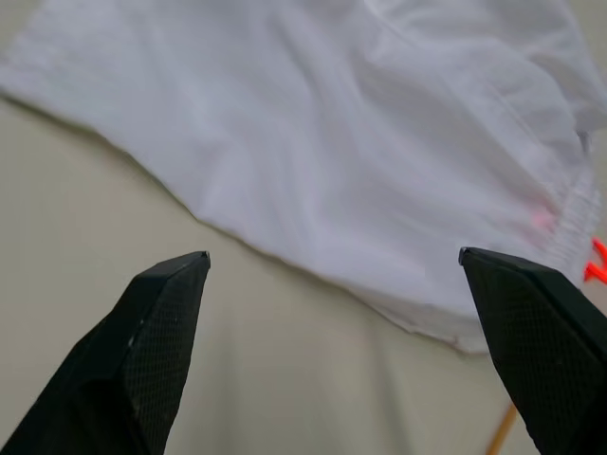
- Guess how far pixel <76, 62> is from the lens. [millimetres] Digits only.
= 204
- Next: depth of pixel <190, 215> minus depth of pixel <511, 275>. [millimetres] Digits only.
= 108
- Can you tell how far pixel <220, 246> is from the camera in millimetres? Digits only.
= 183
